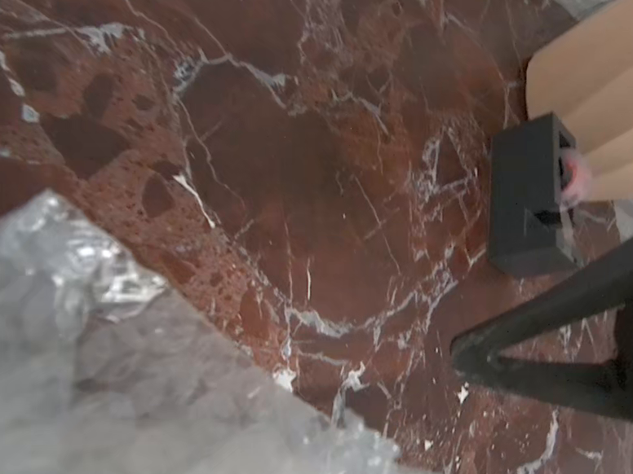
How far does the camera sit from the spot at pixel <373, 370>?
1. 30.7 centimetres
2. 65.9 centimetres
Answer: 1
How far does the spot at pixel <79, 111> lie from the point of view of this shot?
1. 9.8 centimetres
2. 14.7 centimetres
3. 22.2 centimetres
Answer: 3
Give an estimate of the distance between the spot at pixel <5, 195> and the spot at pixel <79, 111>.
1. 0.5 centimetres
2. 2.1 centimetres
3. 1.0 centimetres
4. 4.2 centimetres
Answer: 4
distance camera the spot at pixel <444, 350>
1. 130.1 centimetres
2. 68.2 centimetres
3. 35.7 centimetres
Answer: 3
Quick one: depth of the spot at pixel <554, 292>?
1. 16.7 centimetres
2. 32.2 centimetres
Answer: 1
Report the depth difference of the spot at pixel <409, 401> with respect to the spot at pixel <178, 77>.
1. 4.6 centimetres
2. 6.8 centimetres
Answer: 2
